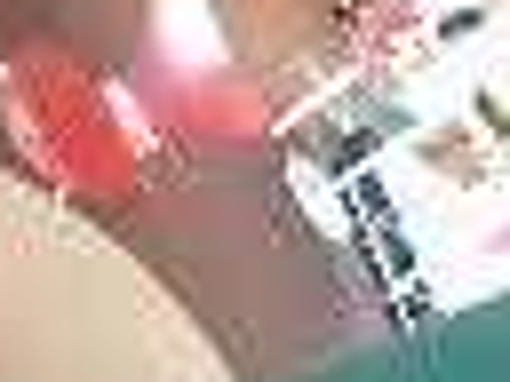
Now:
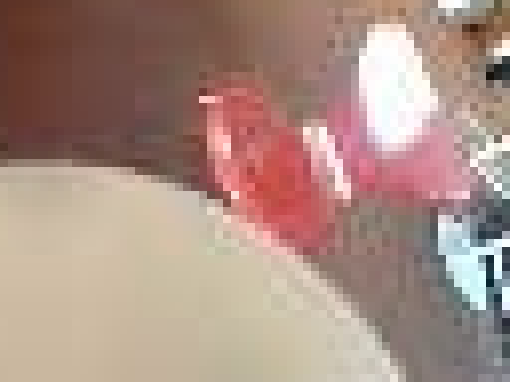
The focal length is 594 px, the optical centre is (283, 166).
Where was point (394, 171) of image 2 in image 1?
[195, 115]
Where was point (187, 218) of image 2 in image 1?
out of view
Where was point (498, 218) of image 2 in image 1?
[348, 152]
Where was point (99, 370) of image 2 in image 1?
out of view
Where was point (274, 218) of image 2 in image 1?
[85, 177]
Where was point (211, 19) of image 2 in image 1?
out of view
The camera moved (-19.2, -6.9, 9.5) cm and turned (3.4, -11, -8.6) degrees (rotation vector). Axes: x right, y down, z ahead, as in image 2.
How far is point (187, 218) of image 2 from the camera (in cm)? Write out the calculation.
In image 1: out of view, so can't triangulate
Depth by eye ≈ 55.0 cm
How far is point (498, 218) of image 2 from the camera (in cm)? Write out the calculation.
In image 1: (348, 152)
Lens distortion: too large to triangulate
Depth by eye ≈ 375.2 cm
